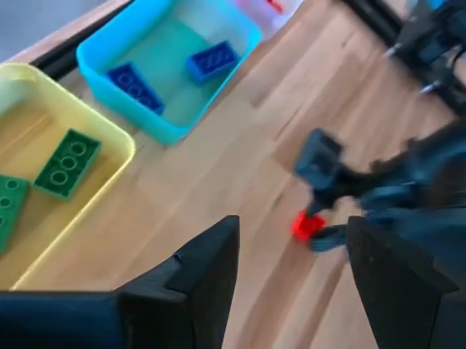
Measured at the fingertips, my distance to the teal bin at (161, 30) is 390 millimetres.
Measured at the fingertips, my distance to the blue brick at (124, 76) is 311 millimetres.
Measured at the fingertips, my distance to the green block at (61, 174) is 272 millimetres.
